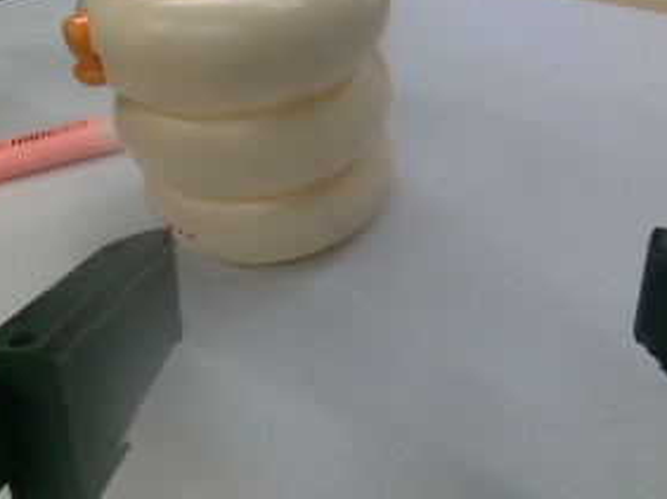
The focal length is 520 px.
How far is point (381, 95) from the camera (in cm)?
17.9
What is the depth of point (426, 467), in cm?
13.5
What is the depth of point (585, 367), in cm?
15.6
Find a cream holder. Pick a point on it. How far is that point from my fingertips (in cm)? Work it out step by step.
Where the fingertips would meet: pixel (401, 244), depth: about 11.2 cm
Cream holder: pixel (244, 72), depth: about 14.0 cm
Ahead = object depth - fingertip depth = 14.0 - 11.2 = 2.8 cm
Right of the fingertips: about -4.0 cm
Down from the fingertips: about -4.5 cm
Total distance = sqrt(ahead^2 + right^2 + down^2) = sqrt(2.8^2 + (-4.0)^2 + (-4.5)^2) = 6.6 cm
